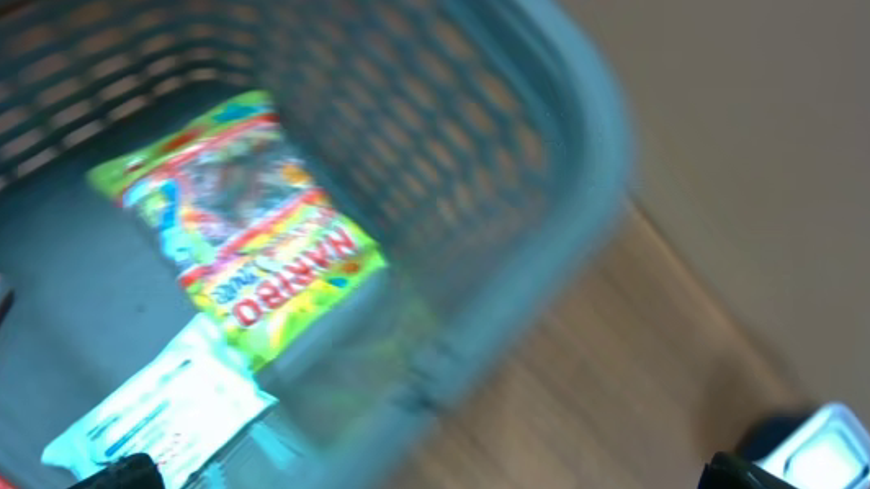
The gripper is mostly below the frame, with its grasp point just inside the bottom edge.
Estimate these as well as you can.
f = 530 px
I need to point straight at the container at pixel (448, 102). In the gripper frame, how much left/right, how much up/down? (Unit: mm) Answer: right by 6, up by 38
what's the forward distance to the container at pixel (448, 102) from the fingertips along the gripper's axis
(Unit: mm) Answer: 245
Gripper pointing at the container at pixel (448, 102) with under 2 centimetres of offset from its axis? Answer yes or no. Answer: No.
